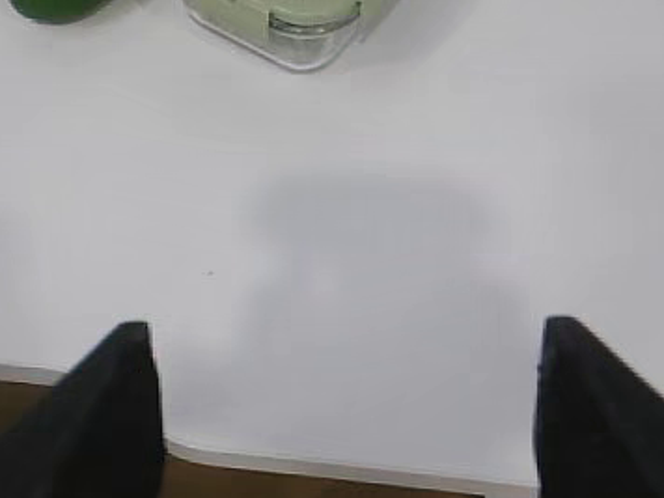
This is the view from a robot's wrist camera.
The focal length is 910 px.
> what's the real distance the surface at (6, 276) to the surface at (390, 146)
Give it in centimetres. Number only.
17.5
> Can you tell how far the surface at (381, 112) is from the camera? Give it in centimetres. Number only.
43.2
> How far away does the surface at (185, 146) sit from the point where this was shot? Give it in centimetres. Number only.
41.6
> Determine the distance from the surface at (77, 219) to the surface at (566, 291). Give it in centimetres. Number only.
21.0
> dist the surface at (381, 112) to the surface at (487, 103)? Give it in centimetres. Number only.
5.3
